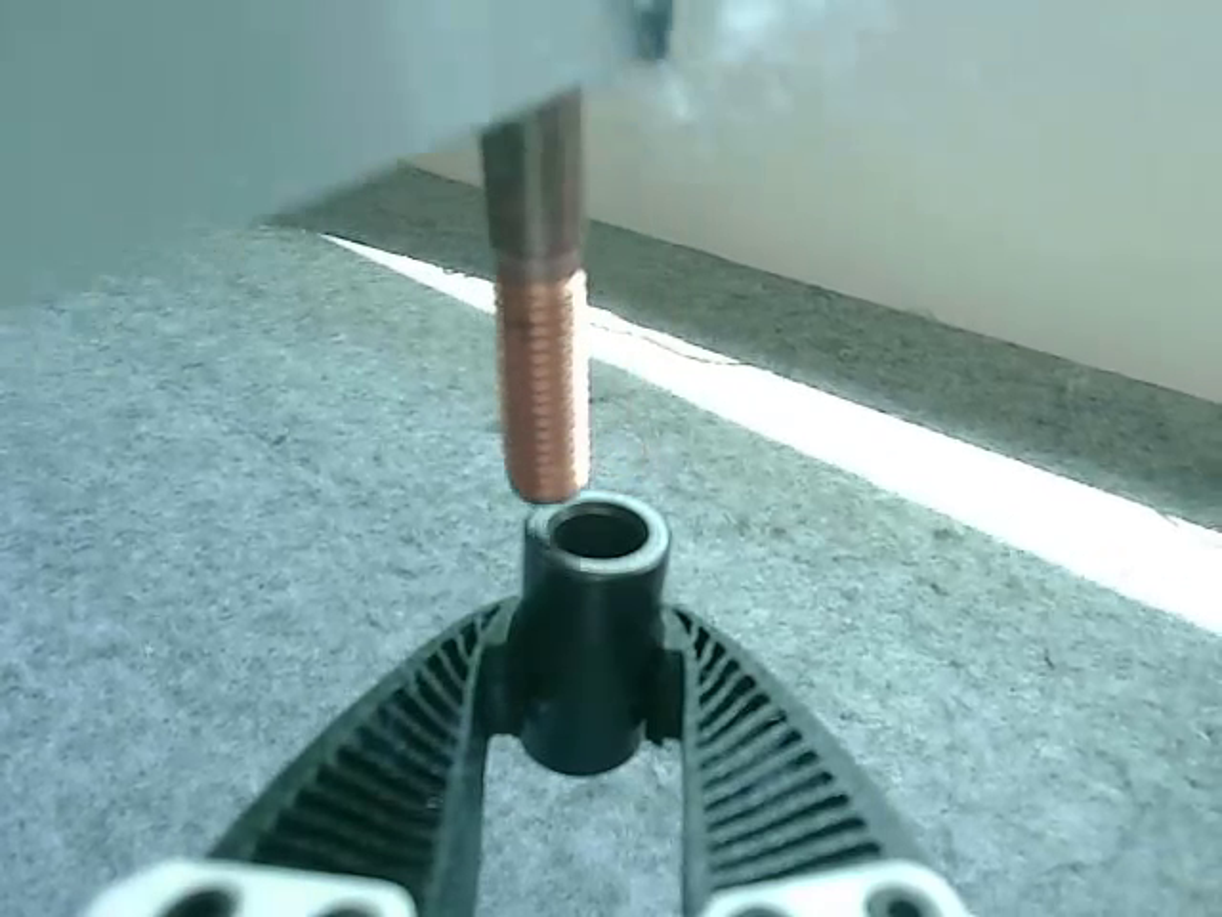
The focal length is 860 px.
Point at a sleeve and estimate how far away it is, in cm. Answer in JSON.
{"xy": [592, 621], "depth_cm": 10.8}
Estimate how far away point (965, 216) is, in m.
0.46
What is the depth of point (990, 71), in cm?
41.9
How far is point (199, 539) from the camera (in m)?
0.32
